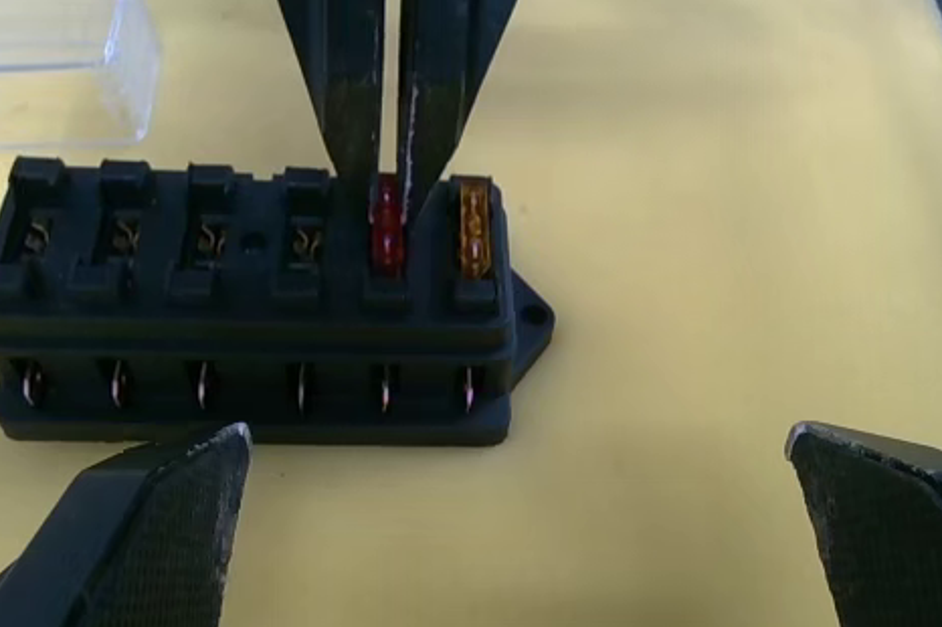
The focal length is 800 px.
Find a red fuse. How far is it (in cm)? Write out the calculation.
Pixel: (387, 215)
Opposite edges: (388, 174), (388, 276)
Apparent span = 276 − 174 = 102 px
Real span ≈ 1.7 cm
Depth = focal length × real span ÷ apparent span = 800 × 1.7 ÷ 102 = 13.3 cm
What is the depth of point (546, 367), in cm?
15.7
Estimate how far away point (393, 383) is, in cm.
13.7
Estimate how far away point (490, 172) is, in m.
0.180
